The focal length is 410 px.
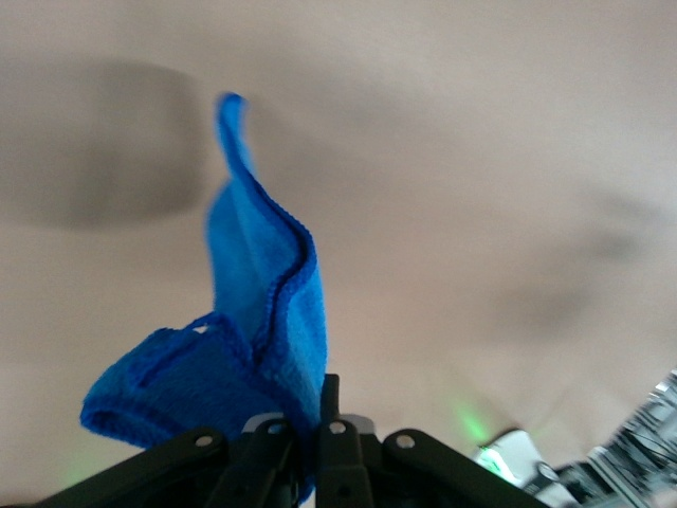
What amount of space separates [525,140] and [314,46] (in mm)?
316

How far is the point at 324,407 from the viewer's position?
13.4 cm

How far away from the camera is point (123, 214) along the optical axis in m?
0.39

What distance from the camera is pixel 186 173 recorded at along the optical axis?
389mm

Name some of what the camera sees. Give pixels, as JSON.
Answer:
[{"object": "towel", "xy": [254, 318]}]

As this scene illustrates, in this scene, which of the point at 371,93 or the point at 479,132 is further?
the point at 479,132

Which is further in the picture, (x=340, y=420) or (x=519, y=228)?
(x=519, y=228)

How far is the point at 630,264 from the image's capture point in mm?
835

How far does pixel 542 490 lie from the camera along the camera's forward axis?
0.98 metres

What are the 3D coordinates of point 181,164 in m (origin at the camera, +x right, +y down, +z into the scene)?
(-0.150, -0.088, 0.383)

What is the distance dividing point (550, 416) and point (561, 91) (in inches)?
36.46

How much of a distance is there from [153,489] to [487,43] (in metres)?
0.49

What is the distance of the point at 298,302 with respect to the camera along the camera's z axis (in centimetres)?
15.4

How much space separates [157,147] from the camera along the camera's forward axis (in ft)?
1.20

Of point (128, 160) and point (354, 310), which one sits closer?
point (128, 160)

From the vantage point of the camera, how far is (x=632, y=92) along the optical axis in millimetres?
570

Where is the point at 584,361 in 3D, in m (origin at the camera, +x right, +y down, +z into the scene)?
(0.601, 0.255, 1.008)

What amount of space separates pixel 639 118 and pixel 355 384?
0.60 meters
